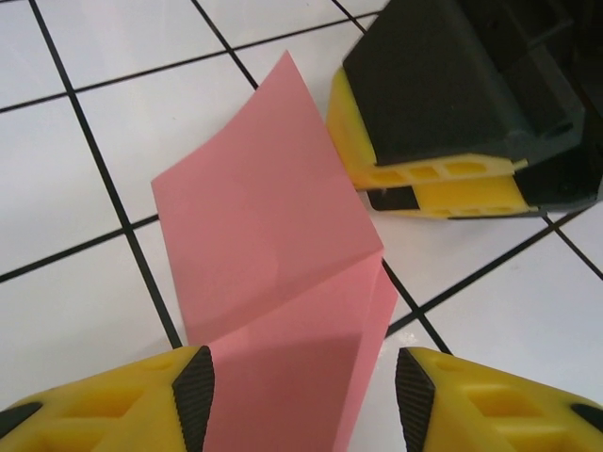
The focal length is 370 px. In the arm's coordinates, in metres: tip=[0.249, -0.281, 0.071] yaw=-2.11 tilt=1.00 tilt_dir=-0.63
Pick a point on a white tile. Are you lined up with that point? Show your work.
White tile: at (105, 40)
Spot straight below the gripper: (283, 393)
Gap right in the image ≈ -0.119 m
Gap up in the image ≈ 0.207 m
Image right, in the arm's axes = (cos(yaw), sin(yaw)) = (cos(-2.11), sin(-2.11)) = (-0.513, -0.858)
Image up, in the arm's axes = (-sin(yaw), cos(yaw)) = (0.858, -0.513)
Move = gap right · image right + gap up · image up = -0.119 · (-0.513, -0.858) + 0.207 · (0.858, -0.513) = (0.239, -0.004) m
Goal = tip + move = (0.249, -0.281) + (0.239, -0.004) = (0.488, -0.285) m
Distance to move = √(0.239² + (-0.004)²) = 0.239 m
Lined up (within 0.02 m)? 0.239 ≥ 0.02, so no
